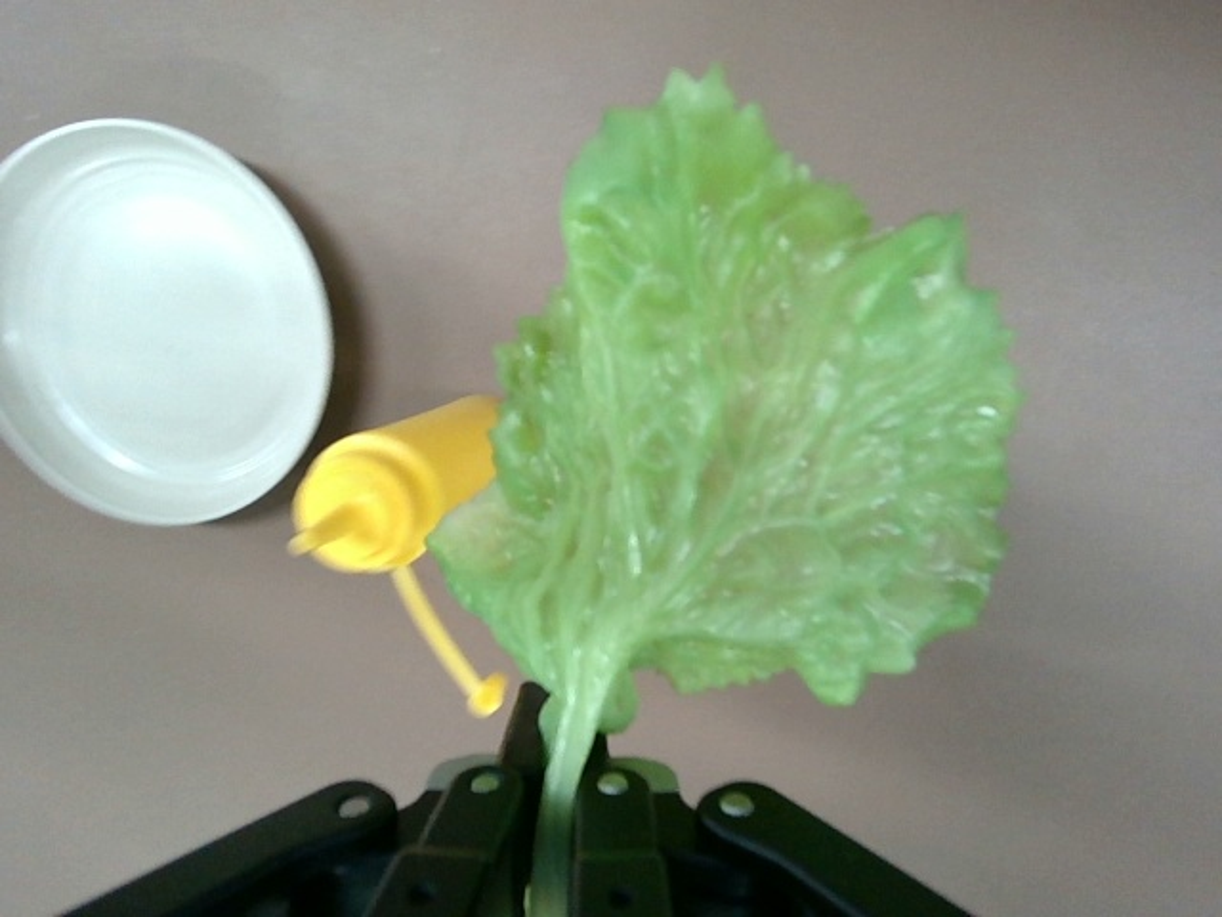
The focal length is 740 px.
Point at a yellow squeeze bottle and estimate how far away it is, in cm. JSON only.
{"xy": [379, 488], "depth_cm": 23.3}
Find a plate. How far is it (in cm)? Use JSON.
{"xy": [167, 319], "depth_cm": 38.4}
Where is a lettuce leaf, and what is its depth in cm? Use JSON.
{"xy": [757, 411], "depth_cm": 11.9}
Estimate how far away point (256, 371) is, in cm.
38.3
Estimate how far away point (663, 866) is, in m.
0.093
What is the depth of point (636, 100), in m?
0.343
